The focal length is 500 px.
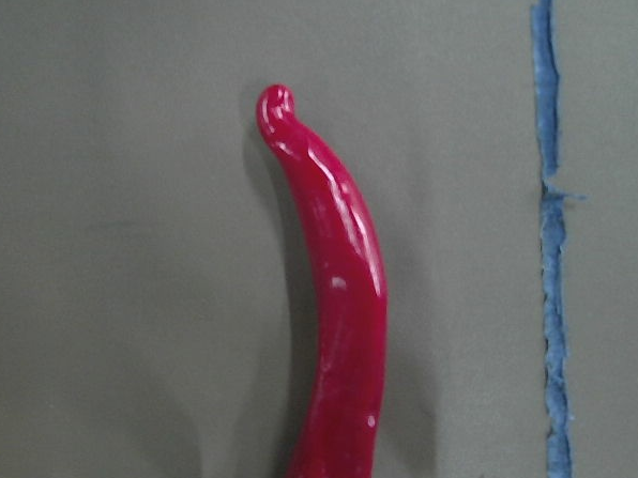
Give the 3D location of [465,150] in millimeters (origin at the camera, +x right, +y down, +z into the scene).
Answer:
(48, -29, 164)

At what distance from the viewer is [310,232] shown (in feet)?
0.47

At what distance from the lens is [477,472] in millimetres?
164

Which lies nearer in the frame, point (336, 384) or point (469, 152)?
point (336, 384)

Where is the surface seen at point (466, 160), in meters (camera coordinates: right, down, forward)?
(0.048, -0.026, 0.164)

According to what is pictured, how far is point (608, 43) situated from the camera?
170mm

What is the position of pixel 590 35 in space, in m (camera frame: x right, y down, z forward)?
(0.091, -0.068, 0.170)

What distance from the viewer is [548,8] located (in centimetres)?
16.8

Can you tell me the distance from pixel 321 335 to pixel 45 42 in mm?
123

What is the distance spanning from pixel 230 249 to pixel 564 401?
12.2 centimetres

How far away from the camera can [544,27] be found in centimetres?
16.8

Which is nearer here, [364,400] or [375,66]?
[364,400]

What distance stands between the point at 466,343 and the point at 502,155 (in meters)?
0.06

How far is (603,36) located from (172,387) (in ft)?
0.60

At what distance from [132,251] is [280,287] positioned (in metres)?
0.05

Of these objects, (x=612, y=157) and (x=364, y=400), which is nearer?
(x=364, y=400)

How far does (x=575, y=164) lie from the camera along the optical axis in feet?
0.55

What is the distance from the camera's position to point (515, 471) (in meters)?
0.17

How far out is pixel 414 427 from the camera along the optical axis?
0.16 meters

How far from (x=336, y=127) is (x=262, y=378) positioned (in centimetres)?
8.4

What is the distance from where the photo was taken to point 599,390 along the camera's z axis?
6.62 inches
